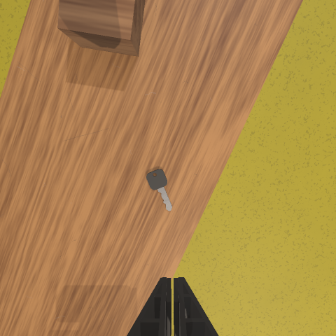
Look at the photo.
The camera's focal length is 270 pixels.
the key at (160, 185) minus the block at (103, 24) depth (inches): 3
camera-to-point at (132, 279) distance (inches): 12
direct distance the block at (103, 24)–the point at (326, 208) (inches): 11
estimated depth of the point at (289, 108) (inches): 11
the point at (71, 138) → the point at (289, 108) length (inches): 9
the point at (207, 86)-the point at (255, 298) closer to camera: point at (207, 86)
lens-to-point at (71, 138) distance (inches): 11
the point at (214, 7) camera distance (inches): 10
